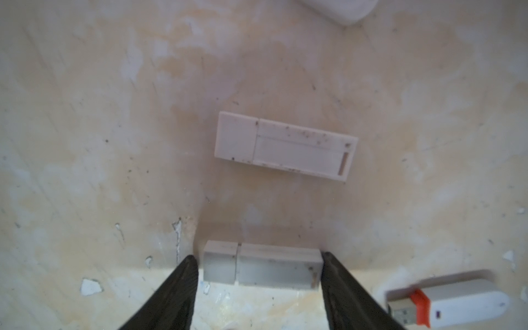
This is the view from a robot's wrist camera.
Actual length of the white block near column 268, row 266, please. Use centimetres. Approx. 4.0 cm.
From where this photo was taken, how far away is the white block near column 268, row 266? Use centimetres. Approx. 8.8 cm.
